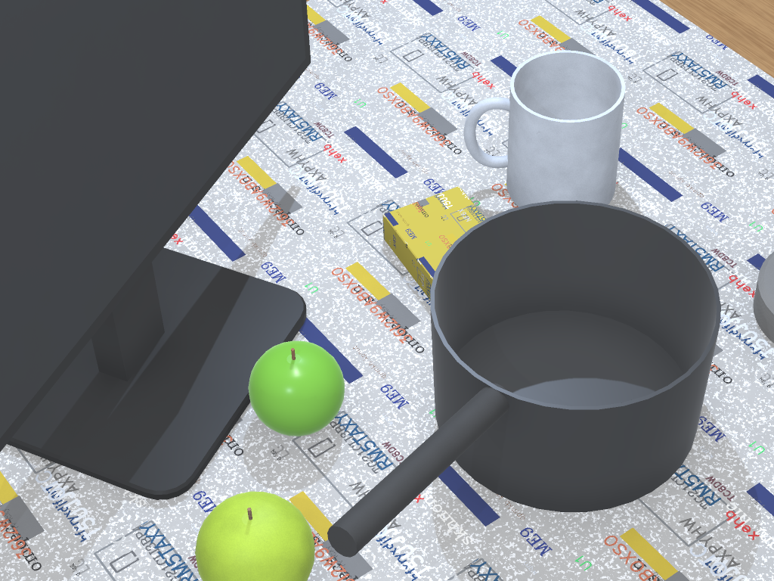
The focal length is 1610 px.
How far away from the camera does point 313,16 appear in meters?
1.54

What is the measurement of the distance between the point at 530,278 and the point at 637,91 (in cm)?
30.0

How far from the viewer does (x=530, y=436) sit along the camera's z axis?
1075 millimetres

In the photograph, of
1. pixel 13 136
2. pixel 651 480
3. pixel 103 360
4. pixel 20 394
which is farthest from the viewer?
pixel 103 360

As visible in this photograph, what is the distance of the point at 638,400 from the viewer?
1048mm

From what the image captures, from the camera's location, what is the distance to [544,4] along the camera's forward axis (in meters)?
1.54

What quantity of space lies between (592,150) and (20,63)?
511 mm

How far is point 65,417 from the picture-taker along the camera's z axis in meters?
1.19

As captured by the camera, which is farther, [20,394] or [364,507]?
[20,394]

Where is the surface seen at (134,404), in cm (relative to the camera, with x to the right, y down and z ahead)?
(-18.7, 8.4, 119.5)

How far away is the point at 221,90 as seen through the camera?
119.1cm

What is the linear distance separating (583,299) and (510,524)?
0.21 meters

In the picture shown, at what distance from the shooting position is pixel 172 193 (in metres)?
1.17

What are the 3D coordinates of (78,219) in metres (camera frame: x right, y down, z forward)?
(-0.201, -0.047, 1.054)

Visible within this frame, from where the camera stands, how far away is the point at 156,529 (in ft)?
3.70

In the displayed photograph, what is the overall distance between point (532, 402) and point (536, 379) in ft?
0.53

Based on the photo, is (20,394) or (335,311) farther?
(335,311)
